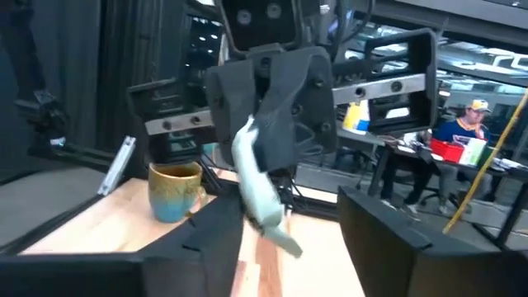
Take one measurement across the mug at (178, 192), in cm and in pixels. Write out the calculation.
Physical size ≈ 10.4 cm
Opposite edges: (148, 193), (204, 192)
Size in pixels = sqrt((204 - 148)^2 + (193 - 192)^2) = 56 px
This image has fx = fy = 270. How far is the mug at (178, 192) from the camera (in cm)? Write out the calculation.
Depth = focal length * physical size / size in pixels = 270 * 10.4 / 56 = 50.1 cm
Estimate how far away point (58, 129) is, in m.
0.658
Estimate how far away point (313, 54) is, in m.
0.138
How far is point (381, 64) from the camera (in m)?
0.159
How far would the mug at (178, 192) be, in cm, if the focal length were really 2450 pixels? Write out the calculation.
Depth = focal length * physical size / size in pixels = 2450 * 10.4 / 56 = 455.0 cm
